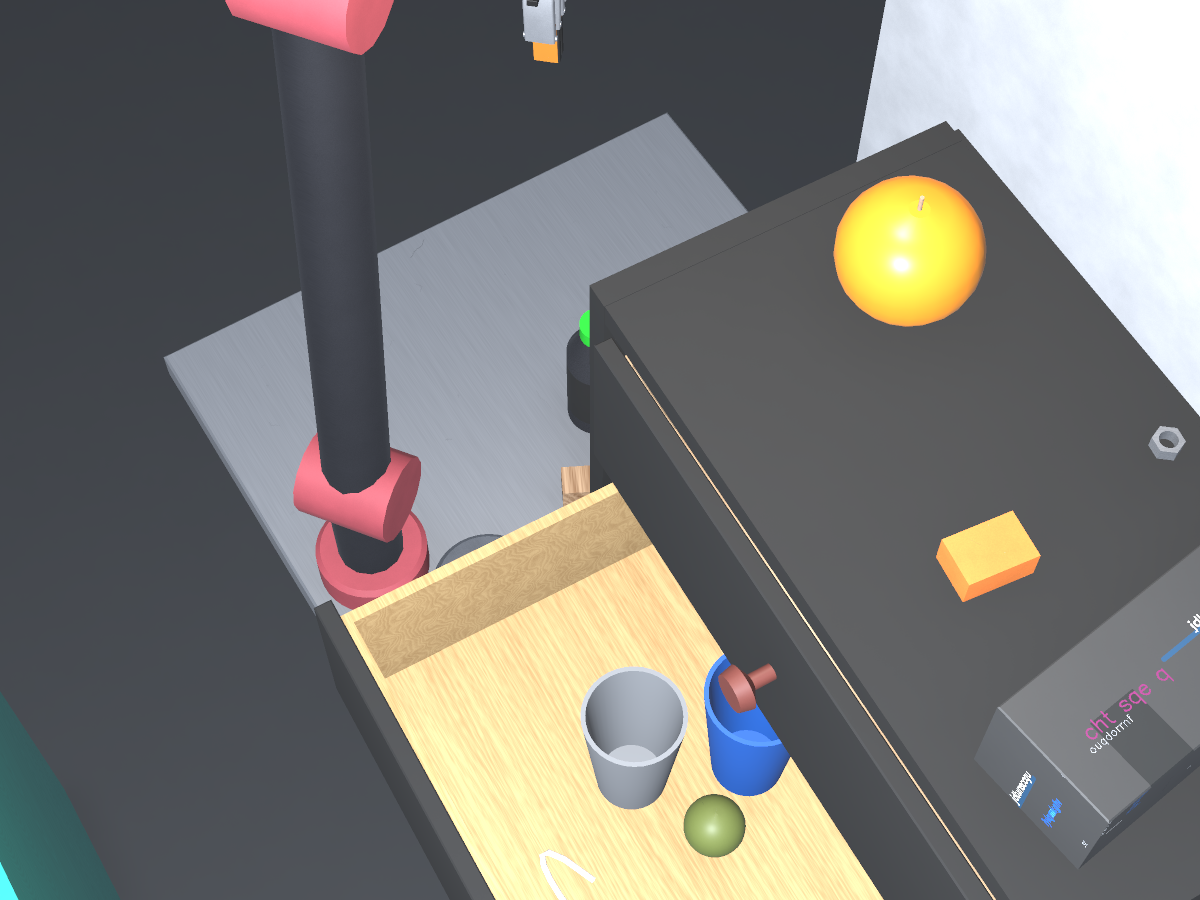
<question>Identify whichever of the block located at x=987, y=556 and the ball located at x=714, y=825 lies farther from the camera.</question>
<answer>the ball</answer>
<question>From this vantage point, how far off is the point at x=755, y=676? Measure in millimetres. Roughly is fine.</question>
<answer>1097mm</answer>
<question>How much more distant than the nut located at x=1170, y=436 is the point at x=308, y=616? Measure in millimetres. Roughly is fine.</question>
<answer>1210mm</answer>
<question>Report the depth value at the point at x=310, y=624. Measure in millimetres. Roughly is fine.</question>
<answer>2286mm</answer>
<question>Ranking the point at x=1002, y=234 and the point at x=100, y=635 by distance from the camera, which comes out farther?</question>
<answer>the point at x=100, y=635</answer>
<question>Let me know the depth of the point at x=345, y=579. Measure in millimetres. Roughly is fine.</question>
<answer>1513mm</answer>
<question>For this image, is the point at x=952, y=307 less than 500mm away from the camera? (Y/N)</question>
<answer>N</answer>
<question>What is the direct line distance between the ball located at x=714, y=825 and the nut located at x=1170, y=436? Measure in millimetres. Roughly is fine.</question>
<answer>377mm</answer>
